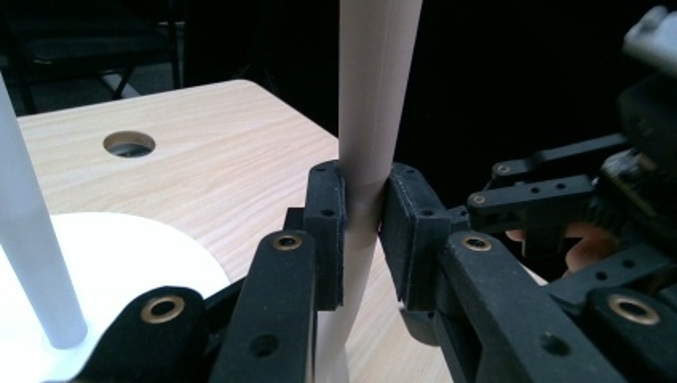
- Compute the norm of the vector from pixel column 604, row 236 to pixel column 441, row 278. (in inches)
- Approx. 5.0 inches.
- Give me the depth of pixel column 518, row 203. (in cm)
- Approx. 15.7 centimeters.
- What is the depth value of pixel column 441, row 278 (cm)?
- Approx. 8.0 centimeters.
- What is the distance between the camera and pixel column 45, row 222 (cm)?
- Approx. 15.4 centimeters.
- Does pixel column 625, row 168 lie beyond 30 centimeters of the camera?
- No.
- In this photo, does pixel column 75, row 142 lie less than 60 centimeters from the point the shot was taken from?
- Yes.
